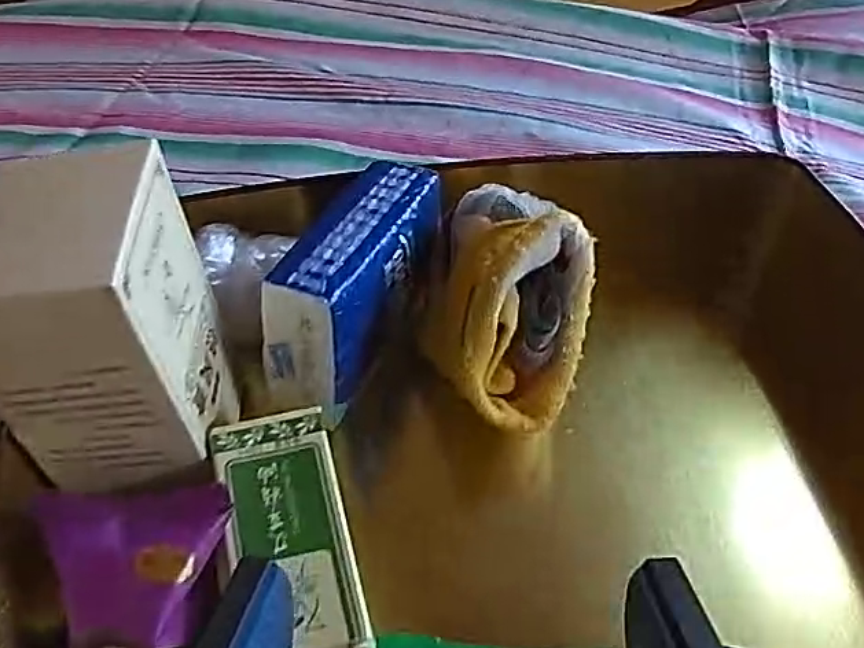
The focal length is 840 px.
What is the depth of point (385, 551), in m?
0.235
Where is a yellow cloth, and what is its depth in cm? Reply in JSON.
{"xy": [471, 326], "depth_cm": 23.5}
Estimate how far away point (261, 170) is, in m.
0.366
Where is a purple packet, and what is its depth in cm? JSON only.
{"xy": [135, 555], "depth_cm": 18.4}
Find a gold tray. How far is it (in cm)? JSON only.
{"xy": [768, 419], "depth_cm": 27.7}
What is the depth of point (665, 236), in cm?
31.5
